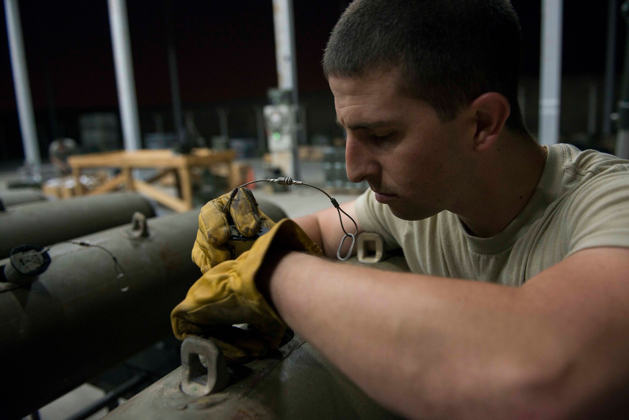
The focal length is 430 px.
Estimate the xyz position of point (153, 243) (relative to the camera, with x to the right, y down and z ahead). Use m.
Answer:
(-0.74, 0.15, 1.99)

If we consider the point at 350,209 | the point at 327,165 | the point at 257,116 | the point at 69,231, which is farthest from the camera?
the point at 257,116

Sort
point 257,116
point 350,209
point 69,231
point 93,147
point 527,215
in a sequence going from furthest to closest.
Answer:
1. point 257,116
2. point 93,147
3. point 69,231
4. point 350,209
5. point 527,215

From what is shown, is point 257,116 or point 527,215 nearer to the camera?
point 527,215

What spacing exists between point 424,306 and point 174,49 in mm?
11082

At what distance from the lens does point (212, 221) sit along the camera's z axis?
0.92 meters

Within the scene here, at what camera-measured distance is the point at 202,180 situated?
579 cm

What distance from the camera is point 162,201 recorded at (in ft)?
17.1

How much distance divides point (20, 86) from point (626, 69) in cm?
916

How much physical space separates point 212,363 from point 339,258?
48cm

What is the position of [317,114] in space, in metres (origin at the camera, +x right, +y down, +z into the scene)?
(0.08, -2.87, 12.98)

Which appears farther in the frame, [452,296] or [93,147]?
[93,147]

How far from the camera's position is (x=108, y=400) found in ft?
6.04

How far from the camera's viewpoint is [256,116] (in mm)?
13391

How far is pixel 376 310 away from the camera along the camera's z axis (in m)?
0.61

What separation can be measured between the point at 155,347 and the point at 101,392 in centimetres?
43

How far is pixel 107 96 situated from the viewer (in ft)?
41.8

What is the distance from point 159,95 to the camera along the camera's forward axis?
13.0m

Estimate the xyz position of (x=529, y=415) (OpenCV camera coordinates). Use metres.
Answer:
(0.26, 0.25, 0.52)

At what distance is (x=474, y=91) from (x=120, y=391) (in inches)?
74.1

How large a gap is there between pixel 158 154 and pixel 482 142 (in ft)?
16.2

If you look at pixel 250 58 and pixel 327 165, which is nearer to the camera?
pixel 327 165

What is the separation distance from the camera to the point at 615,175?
2.73 feet
